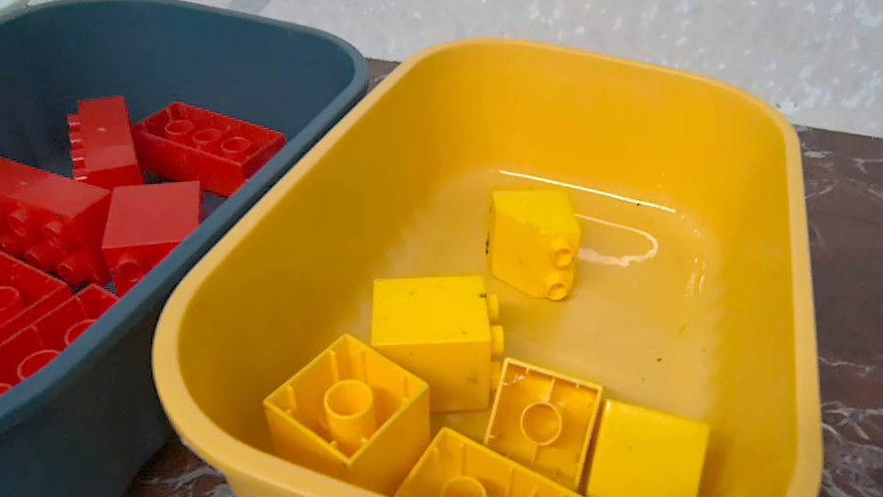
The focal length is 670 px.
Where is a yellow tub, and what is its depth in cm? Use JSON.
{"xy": [684, 322], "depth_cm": 27.9}
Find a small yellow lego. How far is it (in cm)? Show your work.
Position in the image: (532, 219)
Endpoints: (487, 245), (579, 245)
Size in the image = 579 − 487 = 92 px
Real size ≈ 3.9 cm
Depth = focal length × real size / size in the image = 670 × 3.9 / 92 = 28.4 cm
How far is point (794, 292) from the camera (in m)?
0.193
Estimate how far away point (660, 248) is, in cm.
31.1
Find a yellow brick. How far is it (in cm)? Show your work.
Position in the image: (346, 414)
Endpoints: (290, 379), (417, 460)
Size in the image = √((417 − 290)² + (460 − 379)²) = 151 px
Real size ≈ 4.1 cm
Depth = focal length × real size / size in the image = 670 × 4.1 / 151 = 18.2 cm
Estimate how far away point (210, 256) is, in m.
0.183
